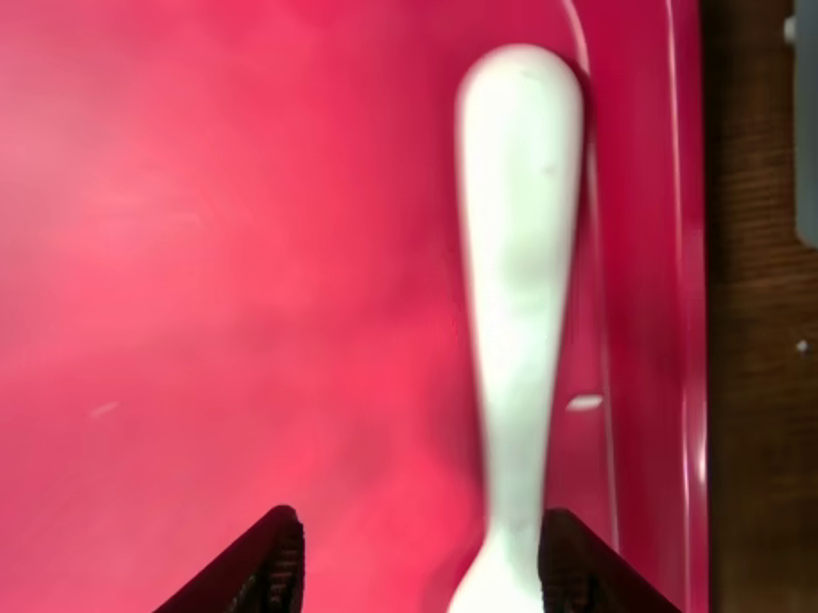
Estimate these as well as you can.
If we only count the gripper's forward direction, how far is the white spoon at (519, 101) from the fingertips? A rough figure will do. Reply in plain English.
Projected onto the approach axis, the distance from the fingertips to the white spoon at (519, 101) comes to 4cm.
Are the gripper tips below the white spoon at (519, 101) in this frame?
Yes.
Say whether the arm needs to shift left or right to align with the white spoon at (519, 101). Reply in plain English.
Aligning the TCP with the white spoon at (519, 101) requires a shift to the right.
